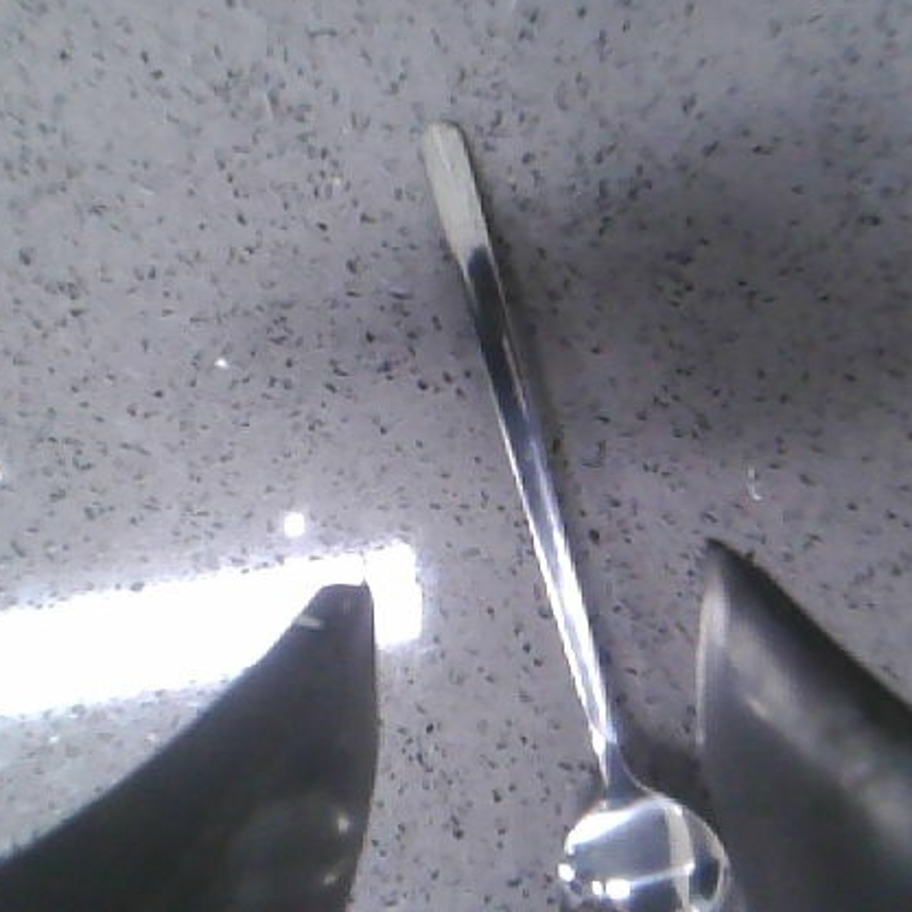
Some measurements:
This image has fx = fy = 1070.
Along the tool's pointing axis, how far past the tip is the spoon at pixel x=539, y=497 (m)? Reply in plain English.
For the fingertips to be even with the spoon at pixel x=539, y=497, the arm must advance 0.104 meters.

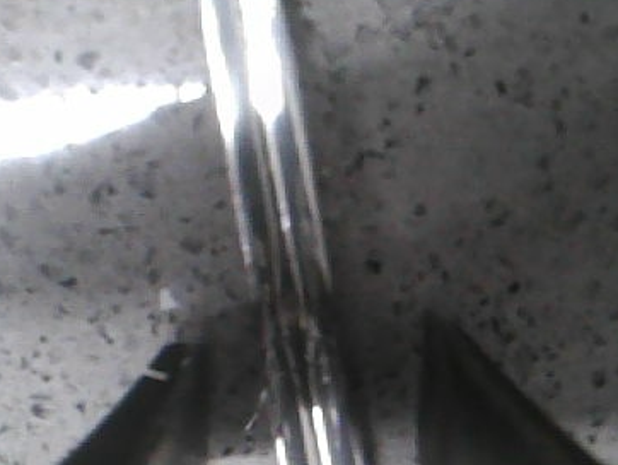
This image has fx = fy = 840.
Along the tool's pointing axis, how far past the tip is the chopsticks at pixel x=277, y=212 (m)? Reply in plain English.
For the fingertips to be even with the chopsticks at pixel x=277, y=212, the arm must advance 0.009 meters.

